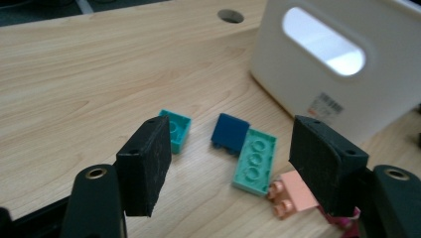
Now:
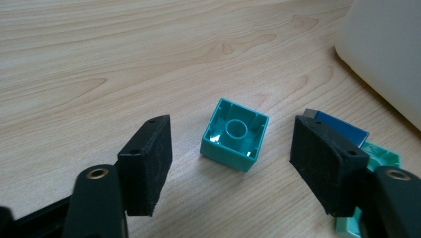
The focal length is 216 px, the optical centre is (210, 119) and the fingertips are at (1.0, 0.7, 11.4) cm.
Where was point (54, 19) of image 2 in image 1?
[48, 61]
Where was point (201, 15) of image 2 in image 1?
[156, 51]
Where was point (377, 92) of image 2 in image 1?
[276, 100]
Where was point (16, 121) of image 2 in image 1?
[28, 131]
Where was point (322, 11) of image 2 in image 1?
[249, 42]
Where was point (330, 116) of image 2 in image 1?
[230, 116]
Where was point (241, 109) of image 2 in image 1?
[174, 115]
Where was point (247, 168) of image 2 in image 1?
[177, 150]
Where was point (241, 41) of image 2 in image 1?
[185, 68]
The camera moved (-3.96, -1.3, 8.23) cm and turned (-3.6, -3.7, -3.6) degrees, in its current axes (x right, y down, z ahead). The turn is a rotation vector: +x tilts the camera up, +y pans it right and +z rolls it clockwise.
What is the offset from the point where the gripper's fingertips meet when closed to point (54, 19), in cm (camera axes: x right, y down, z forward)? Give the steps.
Match in image 1: (48, 61)
Lens distortion: small
With the camera's turn undone = (48, 61) rotated by (3.6, 3.7, 3.6) degrees = (70, 40)
Shift in y = 40 - 19 = 21 px
Pixels from centre = 40 - 119 = -79 px
Depth = (focal length · move down - pixels from centre · move ahead) / shift = (216 · (-1.3) - (-79) · 8.23) / 21 = (-280.8 - (-650.17)) / 21 = 369.37 / 21 = 17.6 cm
Right of the camera ≈ -12.9 cm
Down from the camera ≈ -8.3 cm
Offset = (right, down, depth) - fingertips = (-12.9, -8.3, 17.6) - (1.0, 0.7, 11.4) = (-13.9, -9.0, 6.2) cm
Is that point where the fingertips would close? no
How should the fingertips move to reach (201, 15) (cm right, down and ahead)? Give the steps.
Match in image 1: (156, 51)
Lens distortion: small
With the camera's turn undone = (156, 51) rotated by (3.6, 3.7, 3.6) degrees = (174, 34)
Shift in x = 174 - 201 = -27 px
Pixels from centre = 174 - 210 = -36 px
Depth = (focal length · move right - pixels from centre · move ahead) / shift = (216 · (-3.96) - (-36) · 8.23) / (-27) = (-855.36 - (-296.28)) / (-27) = -559.08 / (-27) = 20.7 cm
Right of the camera = (x - centre x) · depth / focal length = (201 - 210) · 20.7 / 216 = -0.9 cm
Down from the camera = (y - centre y) · depth / focal length = (15 - 119) · 20.7 / 216 = -10.0 cm
Offset = (right, down, depth) - fingertips = (-0.9, -10.0, 20.7) - (1.0, 0.7, 11.4) = (-1.9, -10.7, 9.3) cm
Is that point where the fingertips would close? no
